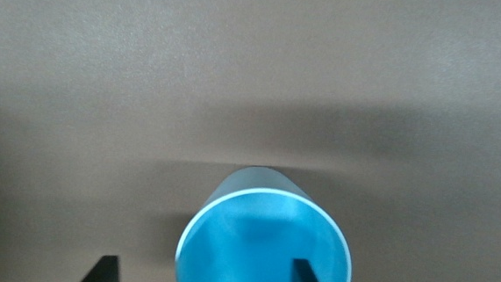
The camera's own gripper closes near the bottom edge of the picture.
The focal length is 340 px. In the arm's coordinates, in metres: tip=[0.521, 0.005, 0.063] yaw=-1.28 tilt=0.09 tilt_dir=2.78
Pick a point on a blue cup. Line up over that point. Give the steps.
Blue cup: pixel (257, 223)
Where the gripper would land: (213, 243)
Error right in the image: about 0.027 m
Error up in the image: about 0.004 m
Image right, in the arm's axes = (cos(yaw), sin(yaw)) = (cos(-1.28), sin(-1.28)) = (0.287, -0.958)
Image up, in the arm's axes = (-sin(yaw), cos(yaw)) = (0.958, 0.287)
Move = error right * image right + error up * image up = 0.027 * (0.287, -0.958) + 0.004 * (0.958, 0.287) = (0.012, -0.025) m
Target = tip + move = (0.521, 0.005) + (0.012, -0.025) = (0.533, -0.020) m
Length of the move = sqrt(0.012^2 + (-0.025)^2) = 0.028 m
Lined up already (within 0.02 m)? 0.028 >= 0.02, so no
